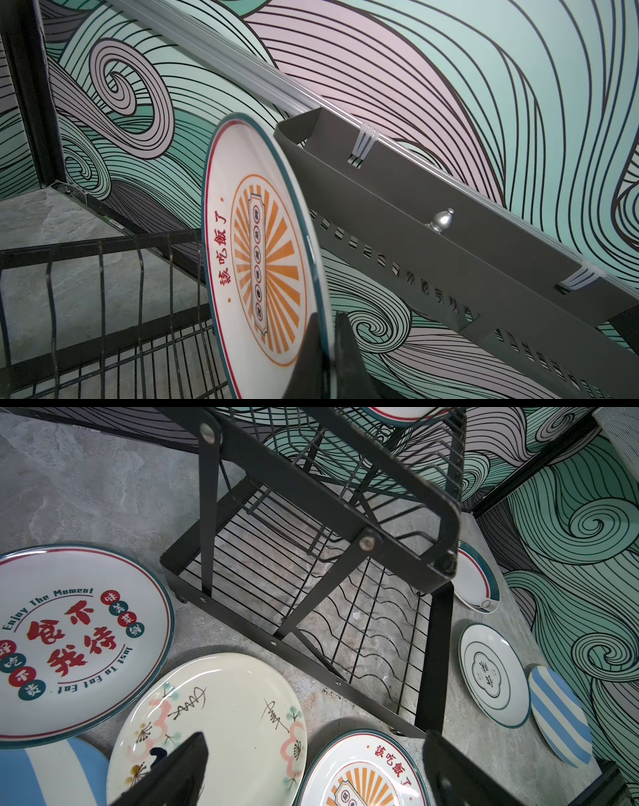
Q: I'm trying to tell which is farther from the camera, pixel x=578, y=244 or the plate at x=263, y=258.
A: Pixel x=578, y=244
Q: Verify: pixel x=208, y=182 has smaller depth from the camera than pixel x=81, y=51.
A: Yes
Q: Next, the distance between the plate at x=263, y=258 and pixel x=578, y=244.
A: 0.367m
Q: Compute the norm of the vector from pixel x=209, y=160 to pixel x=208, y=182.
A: 0.021m
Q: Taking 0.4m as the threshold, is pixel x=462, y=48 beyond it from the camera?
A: No
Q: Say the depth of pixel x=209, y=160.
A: 0.186m
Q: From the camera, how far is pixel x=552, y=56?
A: 0.212m
